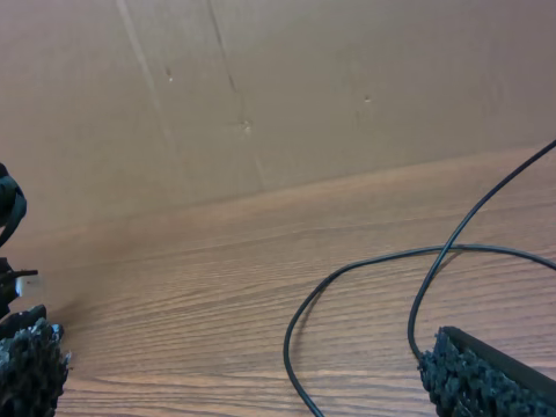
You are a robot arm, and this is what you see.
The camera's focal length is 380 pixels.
What's the camera's distance to point [79, 52]? Answer in a sentence.
From where the picture was taken, point [79, 52] is about 0.595 metres away.
i need the depth for point [510, 372]
Answer in a sentence.
From the lens, point [510, 372] is about 0.072 metres away.
Is it the case that point [355, 144] is closer to the camera than point [373, 380]? True or false?
False.
What distance separates point [55, 159] from the camera? Answer in a sentence.
Point [55, 159] lies at roughly 0.691 metres from the camera.
Which has the larger distance to the camera, point [20, 60] or point [89, 220]? Answer in a sentence.
Of point [20, 60] and point [89, 220], the one sitting further away is point [89, 220].
